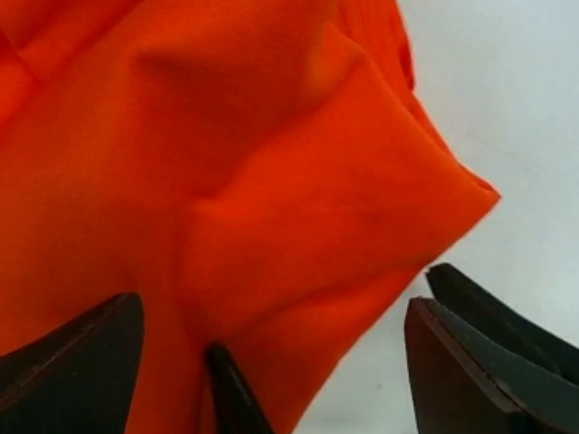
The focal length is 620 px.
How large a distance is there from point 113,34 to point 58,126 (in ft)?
0.088

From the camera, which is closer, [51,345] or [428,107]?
[51,345]

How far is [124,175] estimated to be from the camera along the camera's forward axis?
0.159 metres

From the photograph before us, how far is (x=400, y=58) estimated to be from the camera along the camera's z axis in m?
0.237

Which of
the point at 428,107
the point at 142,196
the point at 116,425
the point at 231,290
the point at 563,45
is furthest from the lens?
the point at 563,45

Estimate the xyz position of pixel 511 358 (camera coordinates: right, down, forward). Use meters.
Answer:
(0.036, 0.023, 0.101)

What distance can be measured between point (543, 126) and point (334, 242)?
0.481 feet

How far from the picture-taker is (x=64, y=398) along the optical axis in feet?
0.332

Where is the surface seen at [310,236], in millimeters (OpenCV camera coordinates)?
(7, 6, 197)

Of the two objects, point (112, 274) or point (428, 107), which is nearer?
point (112, 274)

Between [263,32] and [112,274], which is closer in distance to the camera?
[263,32]

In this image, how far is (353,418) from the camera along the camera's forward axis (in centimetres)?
27.6

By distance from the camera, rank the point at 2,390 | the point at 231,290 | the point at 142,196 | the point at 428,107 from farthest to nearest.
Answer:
the point at 428,107, the point at 231,290, the point at 142,196, the point at 2,390

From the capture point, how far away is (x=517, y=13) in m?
0.271

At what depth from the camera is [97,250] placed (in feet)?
0.535

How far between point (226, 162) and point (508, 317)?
4.49 inches

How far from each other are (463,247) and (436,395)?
0.177 metres

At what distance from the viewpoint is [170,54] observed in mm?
146

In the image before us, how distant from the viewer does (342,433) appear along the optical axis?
275mm

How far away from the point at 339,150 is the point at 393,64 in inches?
2.40

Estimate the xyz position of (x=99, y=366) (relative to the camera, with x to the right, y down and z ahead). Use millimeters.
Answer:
(-37, 29, 119)

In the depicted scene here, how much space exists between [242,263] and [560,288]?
0.662ft

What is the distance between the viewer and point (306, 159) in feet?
0.617
